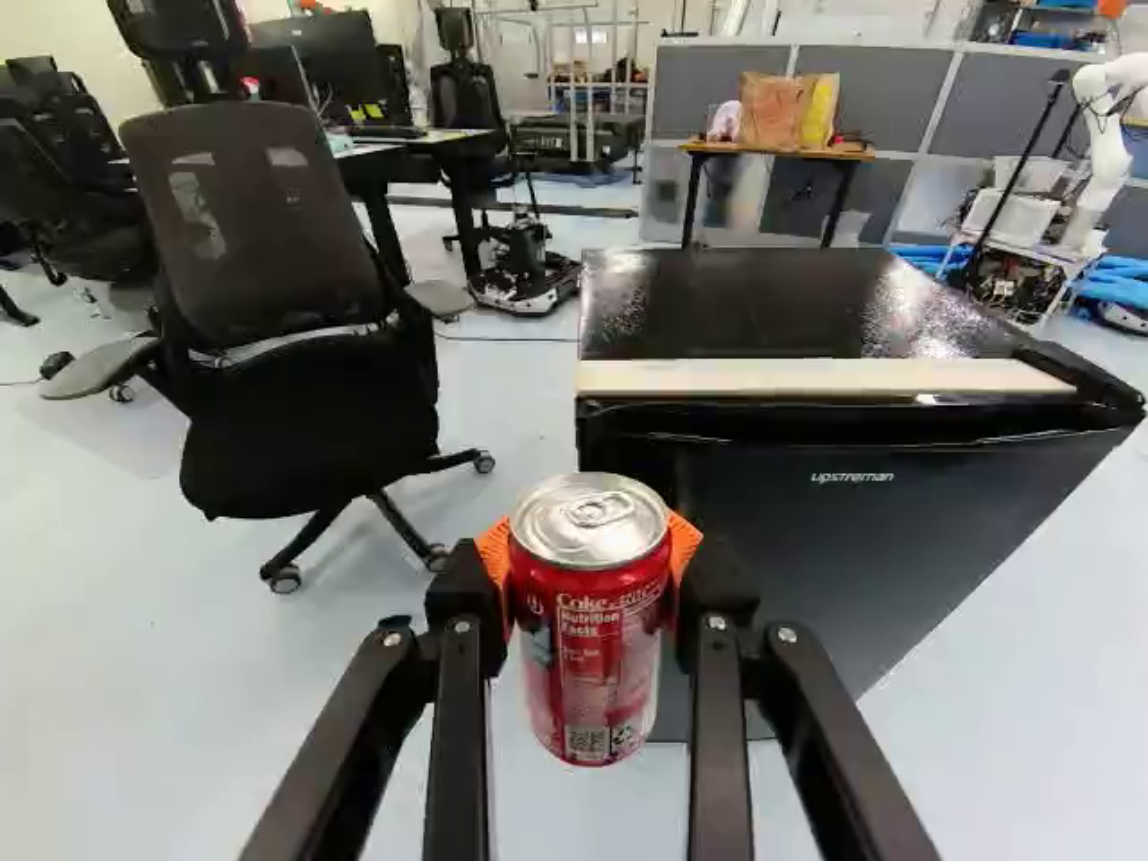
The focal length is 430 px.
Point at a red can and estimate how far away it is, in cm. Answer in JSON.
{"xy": [589, 630], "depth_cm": 14.3}
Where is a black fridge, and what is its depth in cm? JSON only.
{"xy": [861, 537], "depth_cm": 41.9}
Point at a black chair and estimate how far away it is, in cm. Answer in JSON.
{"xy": [296, 304], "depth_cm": 91.9}
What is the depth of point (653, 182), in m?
3.309
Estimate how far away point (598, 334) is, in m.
0.433
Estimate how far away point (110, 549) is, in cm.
119.1
